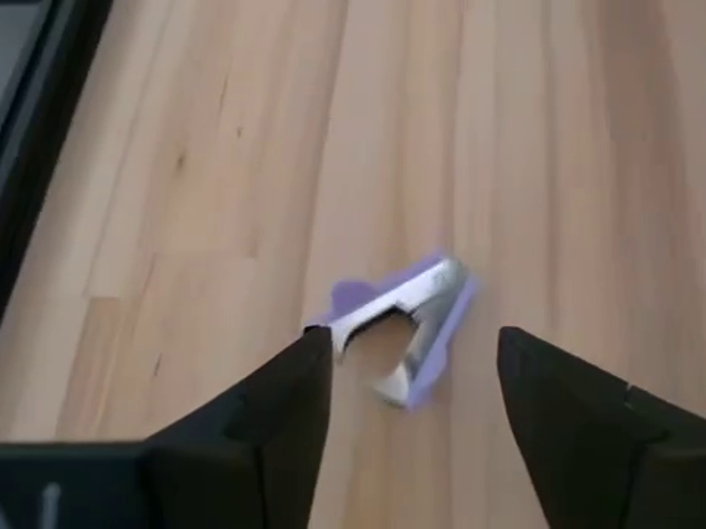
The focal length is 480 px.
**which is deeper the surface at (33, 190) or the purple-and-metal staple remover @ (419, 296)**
I'd go with the surface at (33, 190).

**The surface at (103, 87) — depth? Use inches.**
9.5 inches or so.

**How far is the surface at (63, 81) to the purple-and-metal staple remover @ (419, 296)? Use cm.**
Estimated: 20.8 centimeters.

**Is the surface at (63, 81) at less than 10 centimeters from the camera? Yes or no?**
no

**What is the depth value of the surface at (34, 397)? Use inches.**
The surface at (34, 397) sits about 7.5 inches away.

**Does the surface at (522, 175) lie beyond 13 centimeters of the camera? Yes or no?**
yes

